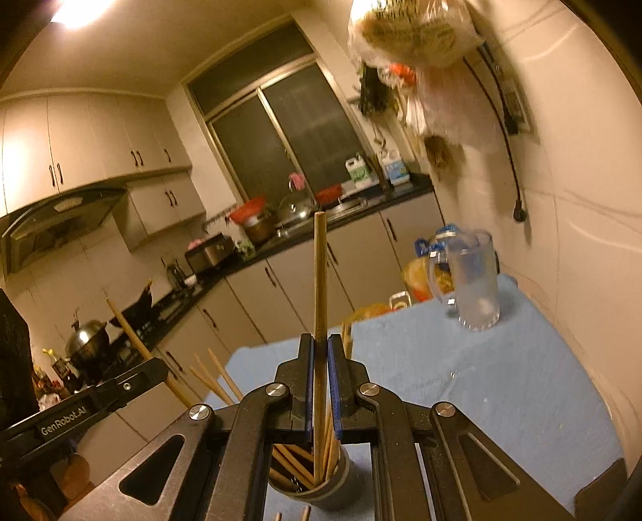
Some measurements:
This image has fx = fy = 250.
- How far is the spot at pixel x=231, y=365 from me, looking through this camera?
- 57.7 centimetres
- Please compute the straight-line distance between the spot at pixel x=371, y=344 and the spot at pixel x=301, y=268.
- 107.0 centimetres
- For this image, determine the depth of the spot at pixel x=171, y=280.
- 167.6 centimetres
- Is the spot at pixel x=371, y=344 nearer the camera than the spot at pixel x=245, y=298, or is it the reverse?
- the spot at pixel x=371, y=344
